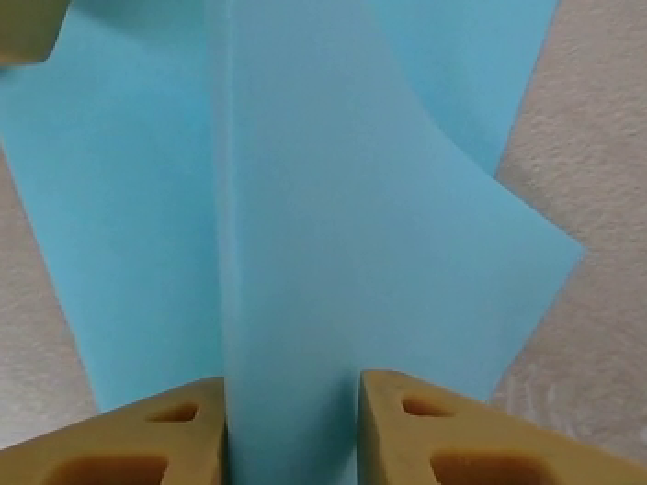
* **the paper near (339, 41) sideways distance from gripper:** Right by 0.5 cm
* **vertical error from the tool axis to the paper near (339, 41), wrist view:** Up by 3.6 cm
